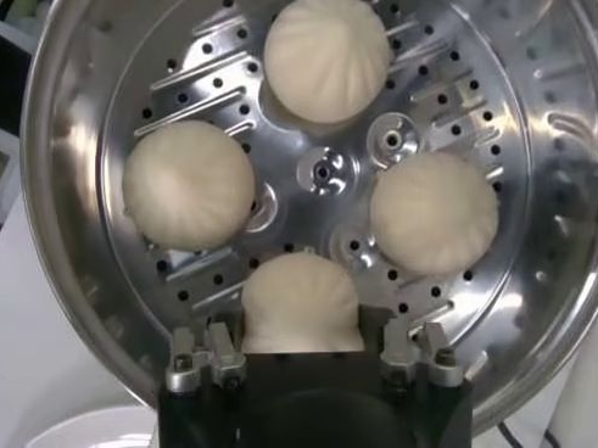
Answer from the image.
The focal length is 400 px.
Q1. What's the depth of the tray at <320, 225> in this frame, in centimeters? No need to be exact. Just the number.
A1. 26

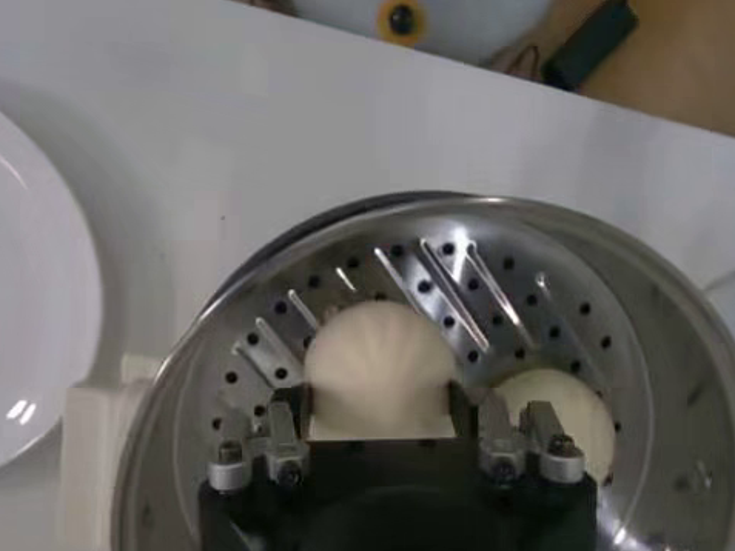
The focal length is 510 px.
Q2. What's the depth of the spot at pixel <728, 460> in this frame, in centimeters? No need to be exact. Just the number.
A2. 25

